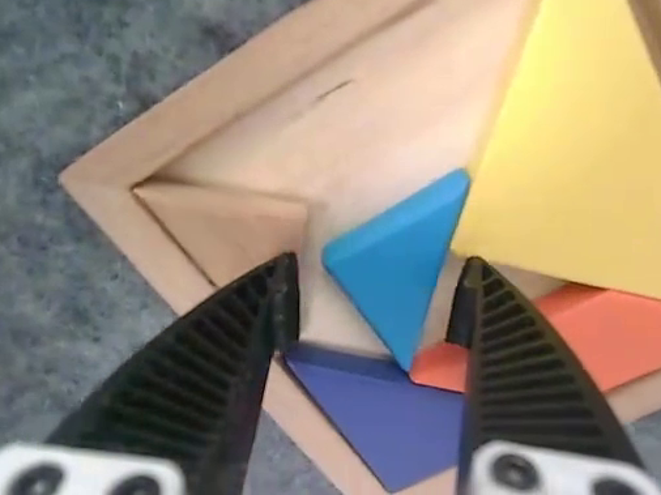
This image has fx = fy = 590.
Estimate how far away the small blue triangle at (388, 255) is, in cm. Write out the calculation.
True size ≈ 2.4 cm
Opposite edges: (336, 238), (440, 272)
Size in the image = √((440 - 336)² + (272 - 238)²) = 109 px
Depth = focal length · true size / size in the image = 590 · 2.4 / 109 = 13.0 cm
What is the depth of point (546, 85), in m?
0.11
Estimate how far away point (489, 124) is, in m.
0.12
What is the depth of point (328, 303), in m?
0.14
